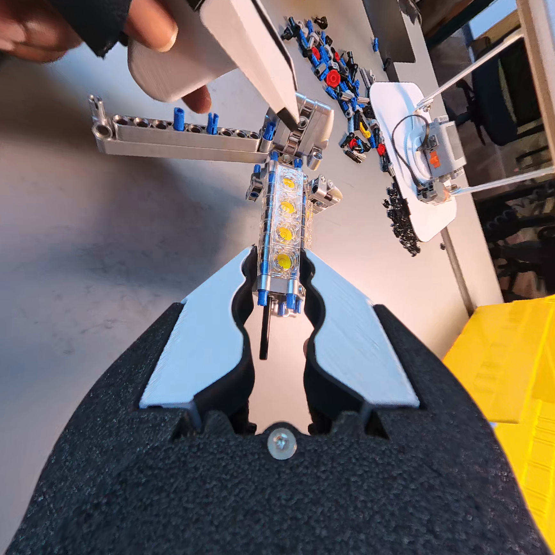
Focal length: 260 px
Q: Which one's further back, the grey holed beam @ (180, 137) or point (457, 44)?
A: point (457, 44)
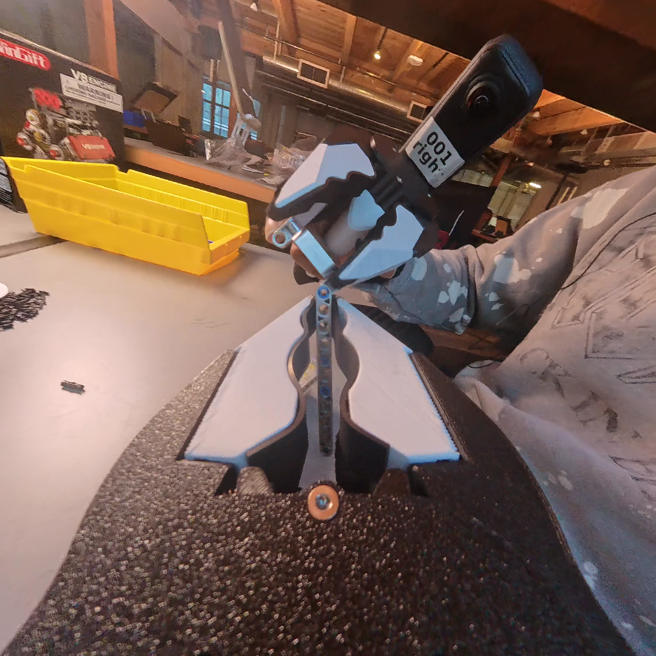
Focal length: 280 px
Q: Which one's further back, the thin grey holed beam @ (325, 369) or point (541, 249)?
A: point (541, 249)
